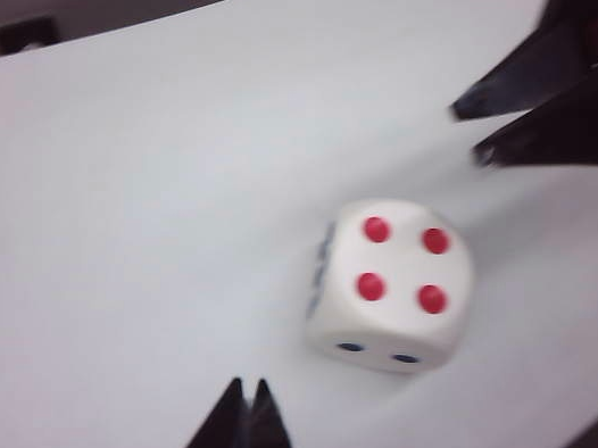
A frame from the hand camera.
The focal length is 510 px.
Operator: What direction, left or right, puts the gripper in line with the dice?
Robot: right
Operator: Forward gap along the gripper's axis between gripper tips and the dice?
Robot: around 5.9 inches
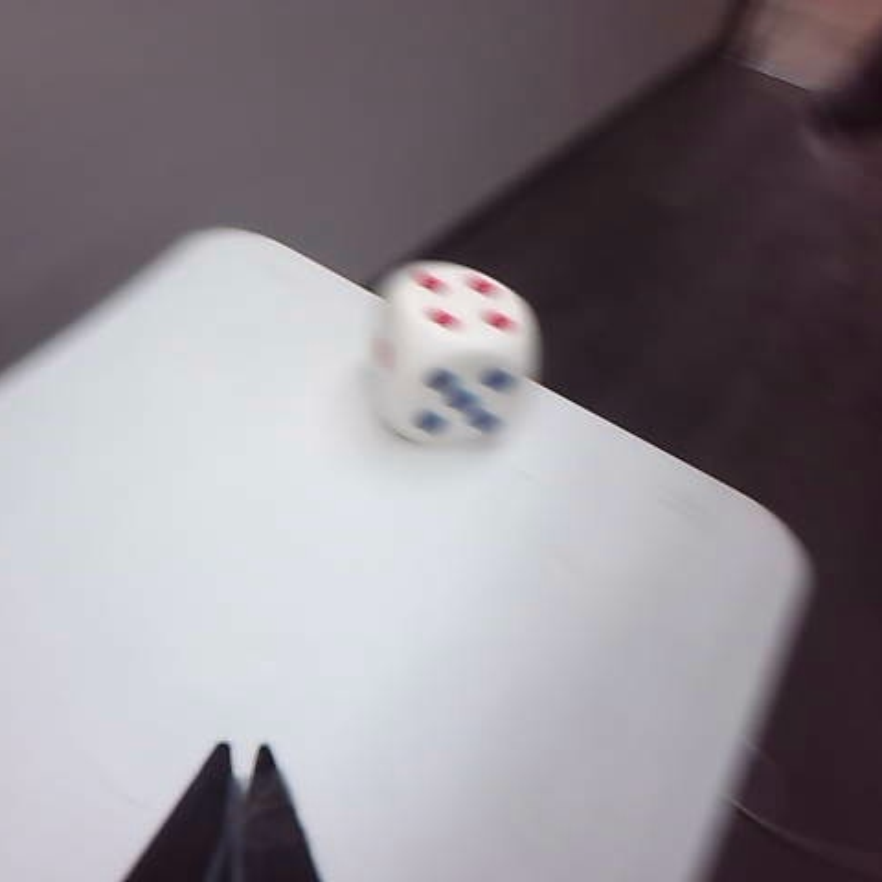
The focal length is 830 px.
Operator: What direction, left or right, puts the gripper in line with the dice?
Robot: right
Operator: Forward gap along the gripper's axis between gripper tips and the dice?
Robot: around 14.5 inches
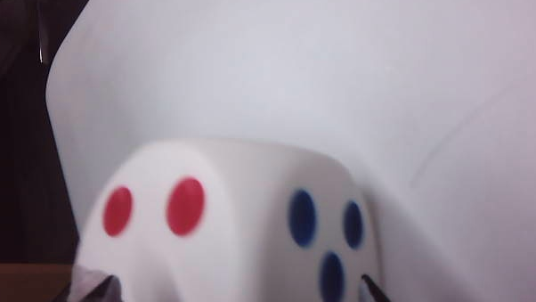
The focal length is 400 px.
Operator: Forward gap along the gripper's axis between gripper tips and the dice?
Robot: around 0.4 inches
